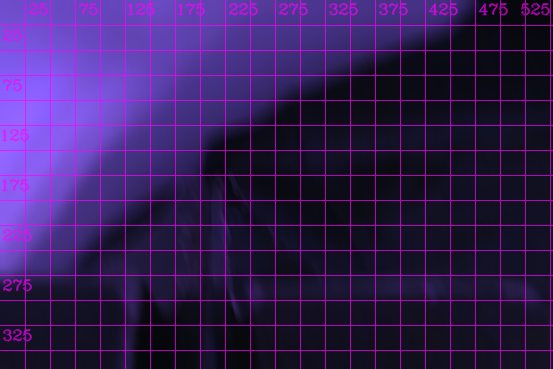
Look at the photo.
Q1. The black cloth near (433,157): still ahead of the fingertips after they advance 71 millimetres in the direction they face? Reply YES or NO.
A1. NO

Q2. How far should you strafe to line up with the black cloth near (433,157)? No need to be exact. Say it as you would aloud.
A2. right: eighty-six millimetres

